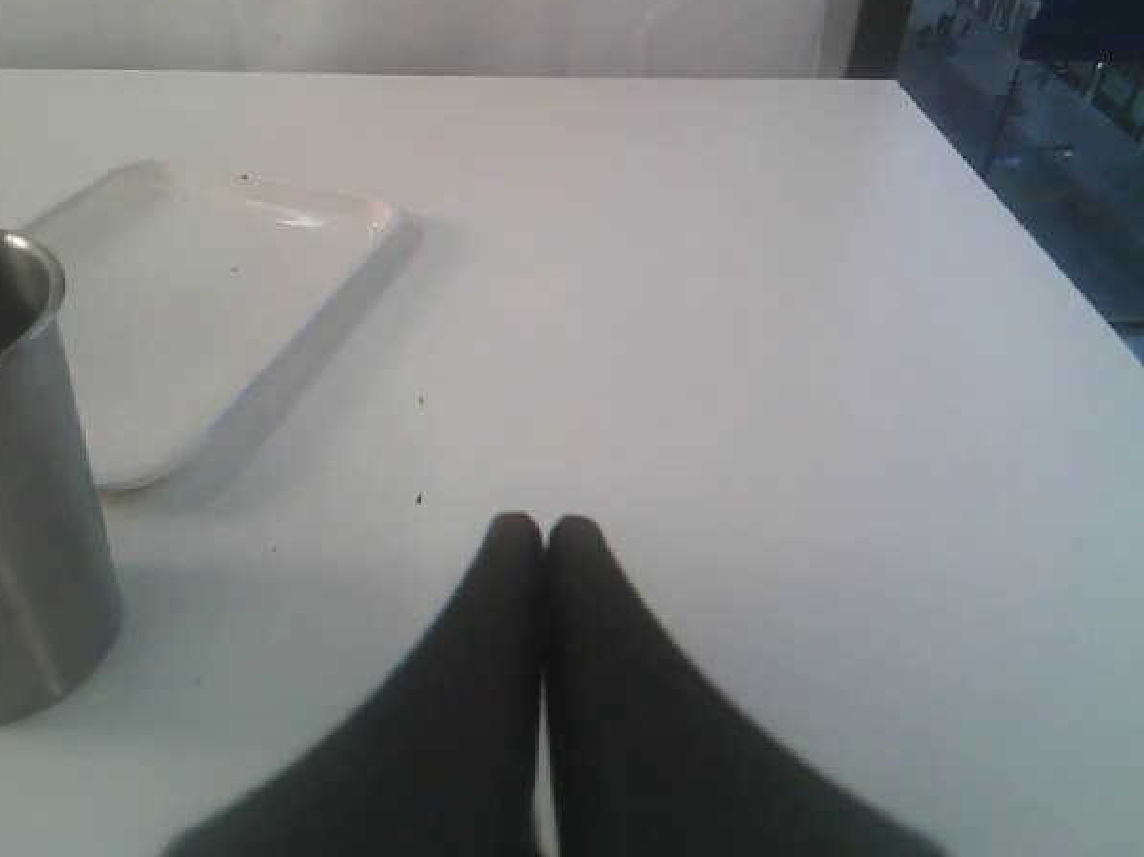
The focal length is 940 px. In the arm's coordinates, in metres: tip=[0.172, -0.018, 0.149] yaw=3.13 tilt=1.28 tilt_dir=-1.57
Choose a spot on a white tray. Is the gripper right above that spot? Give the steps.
White tray: at (198, 271)
Spot straight below the gripper: below the picture
Error right in the picture: about -0.174 m
Error up in the picture: about 0.341 m
Picture right, in the arm's axes = (cos(yaw), sin(yaw)) = (cos(3.13), sin(3.13)) = (-1.000, 0.012)
Picture up, in the arm's axes = (-sin(yaw), cos(yaw)) = (-0.012, -1.000)
Move = error right * picture right + error up * picture up = -0.174 * (-1.000, 0.012) + 0.341 * (-0.012, -1.000) = (0.170, -0.343) m
Target = tip + move = (0.172, -0.018) + (0.170, -0.343) = (0.342, -0.361) m
Distance to move = sqrt(0.170^2 + (-0.343)^2) = 0.383 m
Lined up (within 0.02 m)? 0.383 >= 0.02, so no
